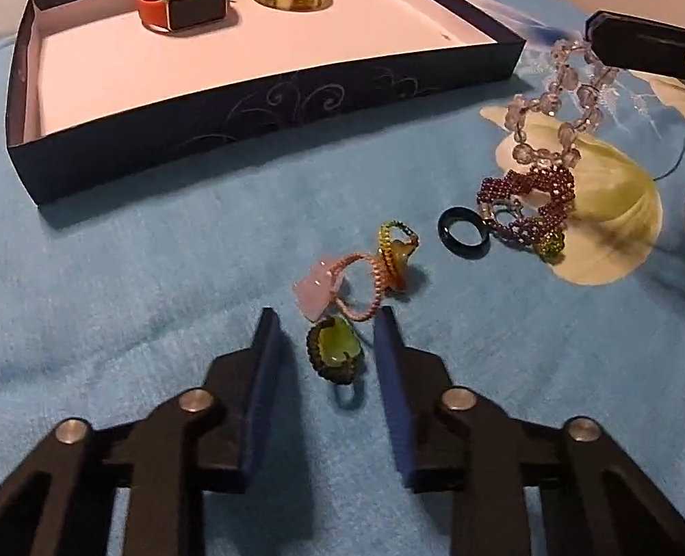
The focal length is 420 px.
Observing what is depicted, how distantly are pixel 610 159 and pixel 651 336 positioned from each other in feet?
0.409

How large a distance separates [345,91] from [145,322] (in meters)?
0.136

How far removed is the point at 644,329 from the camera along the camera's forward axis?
0.509 ft

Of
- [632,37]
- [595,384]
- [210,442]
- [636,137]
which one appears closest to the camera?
[210,442]

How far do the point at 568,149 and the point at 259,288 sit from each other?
14.0 centimetres

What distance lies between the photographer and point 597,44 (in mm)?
115

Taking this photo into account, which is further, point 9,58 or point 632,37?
point 9,58

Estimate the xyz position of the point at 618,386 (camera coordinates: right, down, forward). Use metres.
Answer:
(0.110, 0.048, 0.139)

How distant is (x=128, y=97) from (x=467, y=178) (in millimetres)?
174

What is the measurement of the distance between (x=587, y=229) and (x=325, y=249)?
132 millimetres

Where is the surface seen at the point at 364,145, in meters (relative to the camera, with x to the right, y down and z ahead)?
(0.010, -0.061, 0.188)

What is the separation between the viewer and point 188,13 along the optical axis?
0.213 metres

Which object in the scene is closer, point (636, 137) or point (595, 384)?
point (595, 384)

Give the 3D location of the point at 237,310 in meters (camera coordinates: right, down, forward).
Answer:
(-0.034, 0.011, 0.134)

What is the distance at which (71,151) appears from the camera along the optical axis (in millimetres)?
130

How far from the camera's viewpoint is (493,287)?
0.513 feet

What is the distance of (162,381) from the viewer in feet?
0.382

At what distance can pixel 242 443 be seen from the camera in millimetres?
75

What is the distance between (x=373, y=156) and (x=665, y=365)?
16.9 centimetres

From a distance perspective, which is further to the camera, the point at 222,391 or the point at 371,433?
the point at 371,433

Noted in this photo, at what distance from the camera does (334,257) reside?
0.498ft

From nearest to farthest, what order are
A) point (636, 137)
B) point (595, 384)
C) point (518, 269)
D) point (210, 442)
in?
1. point (210, 442)
2. point (595, 384)
3. point (518, 269)
4. point (636, 137)

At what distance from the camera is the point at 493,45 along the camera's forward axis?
21.2cm
